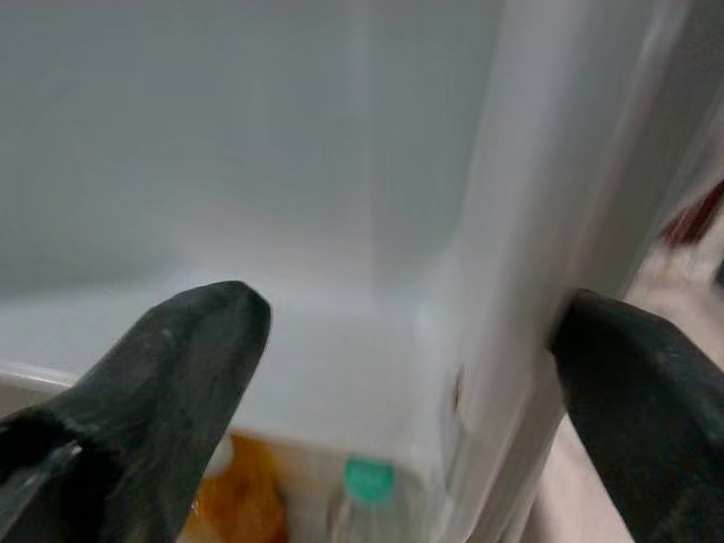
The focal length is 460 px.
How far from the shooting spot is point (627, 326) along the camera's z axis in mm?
75

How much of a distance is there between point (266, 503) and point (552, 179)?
0.323 meters

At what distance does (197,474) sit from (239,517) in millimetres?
288

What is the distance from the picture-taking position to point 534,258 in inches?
3.51

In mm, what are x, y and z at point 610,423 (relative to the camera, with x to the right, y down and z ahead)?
(44, 26, 77)

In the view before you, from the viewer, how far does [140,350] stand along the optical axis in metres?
0.063

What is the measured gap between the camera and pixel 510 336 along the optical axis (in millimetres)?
98

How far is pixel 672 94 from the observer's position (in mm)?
65

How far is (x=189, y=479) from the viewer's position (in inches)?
2.72

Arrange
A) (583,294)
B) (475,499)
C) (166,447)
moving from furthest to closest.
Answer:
(475,499), (583,294), (166,447)

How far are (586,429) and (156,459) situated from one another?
0.242 ft

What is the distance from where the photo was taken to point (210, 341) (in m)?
0.073

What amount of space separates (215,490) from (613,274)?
0.985ft

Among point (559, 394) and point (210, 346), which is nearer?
point (210, 346)

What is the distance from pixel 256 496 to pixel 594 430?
29.1 cm

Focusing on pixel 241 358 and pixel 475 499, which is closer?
pixel 241 358

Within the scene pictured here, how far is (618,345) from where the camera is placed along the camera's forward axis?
7.5cm

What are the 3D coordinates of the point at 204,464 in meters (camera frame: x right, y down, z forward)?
(-0.025, 0.032, 0.074)

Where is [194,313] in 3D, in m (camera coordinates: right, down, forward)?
(-0.026, 0.007, 0.072)

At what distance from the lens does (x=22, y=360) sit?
0.187 metres

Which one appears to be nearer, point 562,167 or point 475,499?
point 562,167

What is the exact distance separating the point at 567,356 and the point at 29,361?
8.01 inches

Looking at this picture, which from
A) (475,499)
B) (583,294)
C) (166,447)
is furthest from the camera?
(475,499)
